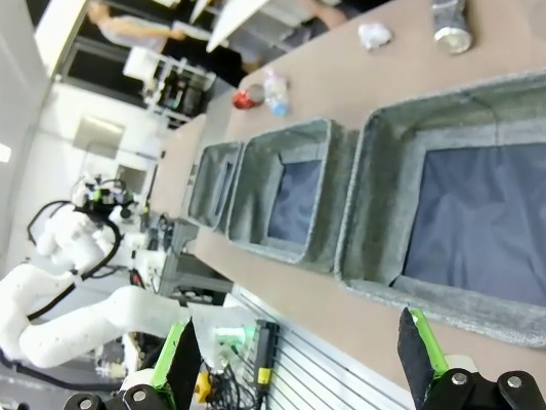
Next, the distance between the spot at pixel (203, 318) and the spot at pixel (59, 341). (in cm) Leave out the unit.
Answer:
39.6
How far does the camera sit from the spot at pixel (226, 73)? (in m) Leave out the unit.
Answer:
3.471
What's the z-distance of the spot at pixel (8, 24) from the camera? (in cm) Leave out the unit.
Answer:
262.6
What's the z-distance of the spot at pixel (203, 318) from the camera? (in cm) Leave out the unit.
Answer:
98.9
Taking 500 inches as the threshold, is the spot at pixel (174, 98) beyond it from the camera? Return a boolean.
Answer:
false
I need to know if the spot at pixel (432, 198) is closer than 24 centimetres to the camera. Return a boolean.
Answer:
false
